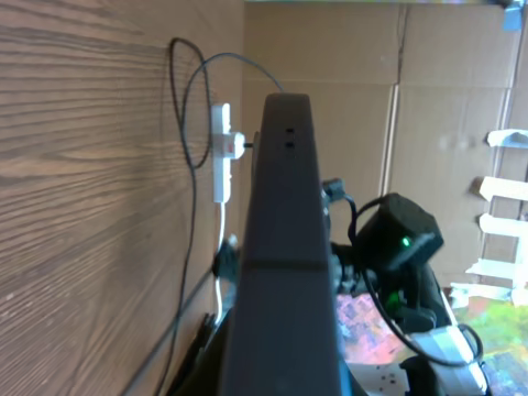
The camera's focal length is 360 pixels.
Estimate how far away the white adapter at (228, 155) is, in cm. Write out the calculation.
Physical span ≈ 19.3 cm
Edge pixels: (227, 103), (230, 195)
Span in pixels = √((230 − 227)² + (195 − 103)²) = 92 px
Depth = focal length × physical span ÷ span in pixels = 360 × 19.3 ÷ 92 = 75.5 cm
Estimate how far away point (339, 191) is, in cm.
38.4
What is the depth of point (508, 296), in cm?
108.9
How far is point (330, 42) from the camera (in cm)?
99.0
